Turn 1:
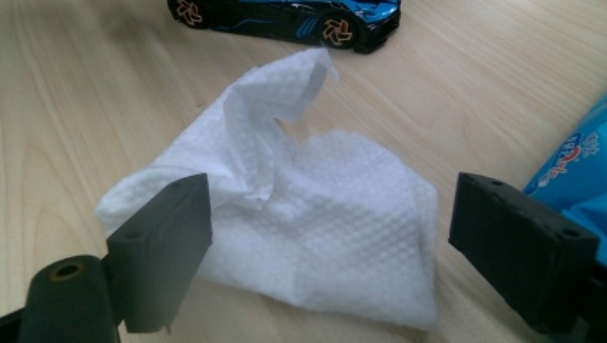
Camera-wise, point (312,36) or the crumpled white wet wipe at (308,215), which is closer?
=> The crumpled white wet wipe at (308,215).
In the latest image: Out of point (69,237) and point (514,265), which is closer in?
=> Point (514,265).
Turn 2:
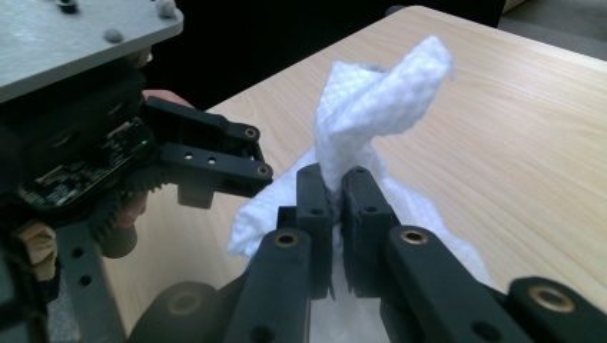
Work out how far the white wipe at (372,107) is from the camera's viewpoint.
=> 0.089 m.
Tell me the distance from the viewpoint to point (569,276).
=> 0.215 m.
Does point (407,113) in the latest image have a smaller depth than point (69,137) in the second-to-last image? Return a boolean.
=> True
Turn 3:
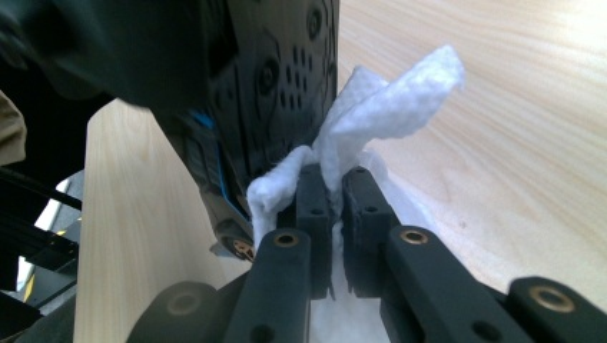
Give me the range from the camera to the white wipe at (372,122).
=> 0.090 m.
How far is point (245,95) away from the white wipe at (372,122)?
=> 0.037 m.
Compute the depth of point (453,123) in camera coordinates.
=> 0.195 m.
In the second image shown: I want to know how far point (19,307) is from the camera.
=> 0.080 m.
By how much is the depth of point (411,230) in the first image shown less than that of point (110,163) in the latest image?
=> 0.199 m.
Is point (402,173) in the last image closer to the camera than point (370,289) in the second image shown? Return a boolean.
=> False
